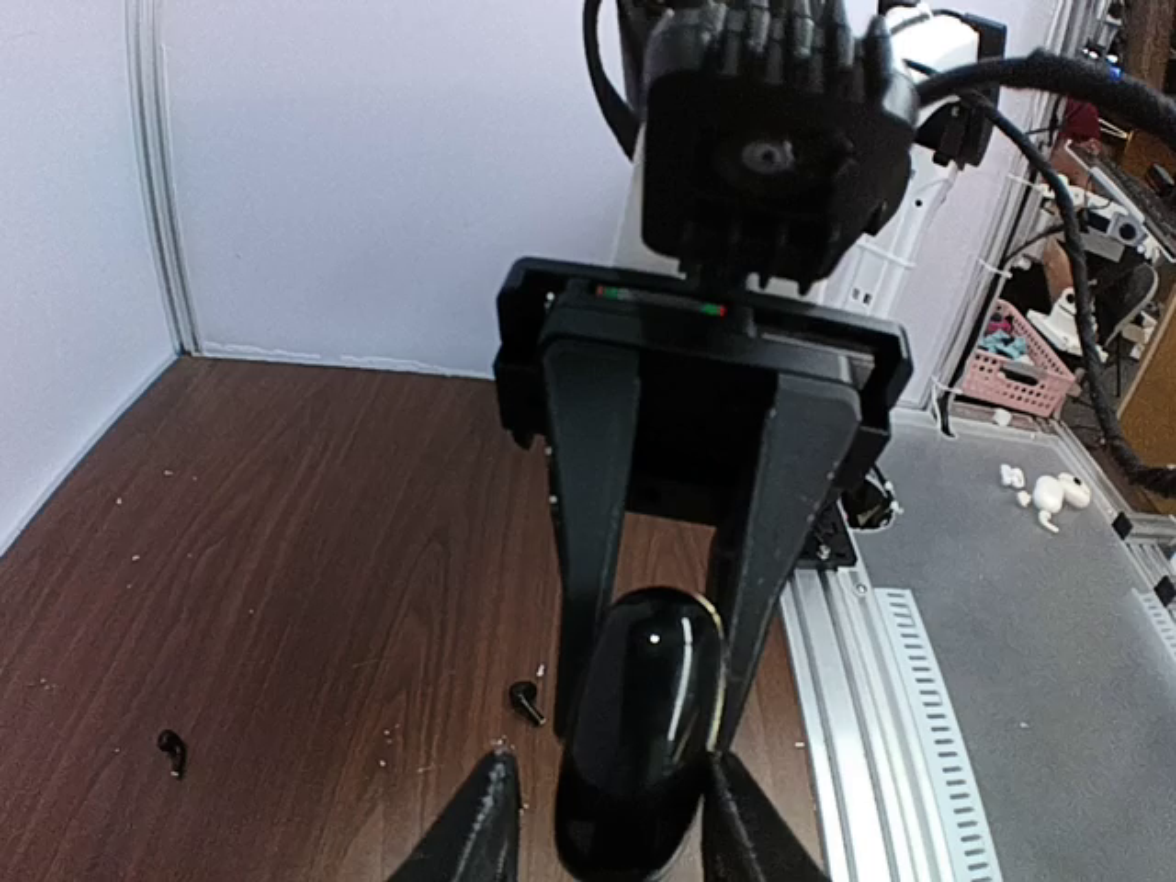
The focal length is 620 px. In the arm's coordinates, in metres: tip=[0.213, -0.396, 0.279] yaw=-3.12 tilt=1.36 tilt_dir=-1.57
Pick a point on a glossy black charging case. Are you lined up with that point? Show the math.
Glossy black charging case: pixel (636, 737)
Going straight down, the gripper lands at: (610, 780)
Gap right in the image ≈ 0.003 m
Gap up in the image ≈ 0.003 m
Image right, in the arm's axes = (cos(yaw), sin(yaw)) = (cos(-3.12), sin(-3.12)) = (-1.000, -0.022)
Image up, in the arm's axes = (-sin(yaw), cos(yaw)) = (0.022, -1.000)
Move = gap right * image right + gap up * image up = 0.003 * (-1.000, -0.022) + 0.003 * (0.022, -1.000) = (-0.003, -0.003) m
Target = tip + move = (0.213, -0.396) + (-0.003, -0.003) = (0.210, -0.399) m
Distance to move = sqrt((-0.003)^2 + (-0.003)^2) = 0.004 m
Lined up (within 0.02 m)? 0.004 < 0.02, so yes
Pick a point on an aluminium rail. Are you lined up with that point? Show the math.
Aluminium rail: pixel (884, 737)
Going straight down, the gripper lands at: (610, 780)
Gap right in the image ≈ 0.220 m
Gap up in the image ≈ 0.144 m
Image right, in the arm's axes = (cos(yaw), sin(yaw)) = (cos(-3.12), sin(-3.12)) = (-1.000, -0.022)
Image up, in the arm's axes = (-sin(yaw), cos(yaw)) = (0.022, -1.000)
Move = gap right * image right + gap up * image up = 0.220 * (-1.000, -0.022) + 0.144 * (0.022, -1.000) = (-0.217, -0.149) m
Target = tip + move = (0.213, -0.396) + (-0.217, -0.149) = (-0.004, -0.545) m
Distance to move = sqrt((-0.217)^2 + (-0.149)^2) = 0.263 m
Lined up (within 0.02 m)? 0.263 >= 0.02, so no
